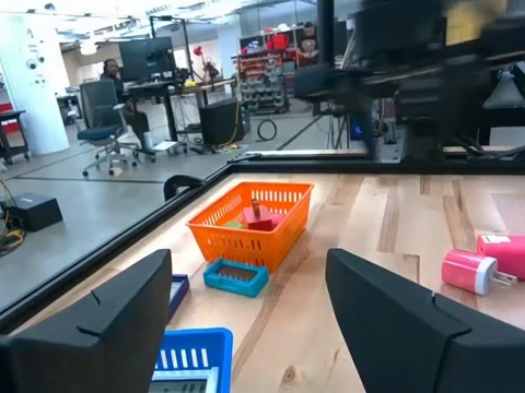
TCP lateral offset to the orange basket at (253, 247) = 1.0 inches right
tool tip to the blue basket at (197, 348) = 6.1 inches
